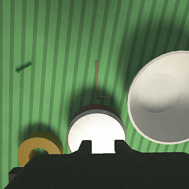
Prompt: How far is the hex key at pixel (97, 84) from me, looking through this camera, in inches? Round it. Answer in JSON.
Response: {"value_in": 8}

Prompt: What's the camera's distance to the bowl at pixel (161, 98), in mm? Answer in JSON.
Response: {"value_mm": 201}

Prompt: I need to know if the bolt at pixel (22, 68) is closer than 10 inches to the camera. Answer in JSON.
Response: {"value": true}

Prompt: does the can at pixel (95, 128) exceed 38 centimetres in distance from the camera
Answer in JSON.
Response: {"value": false}

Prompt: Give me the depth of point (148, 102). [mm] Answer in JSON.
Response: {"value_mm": 202}

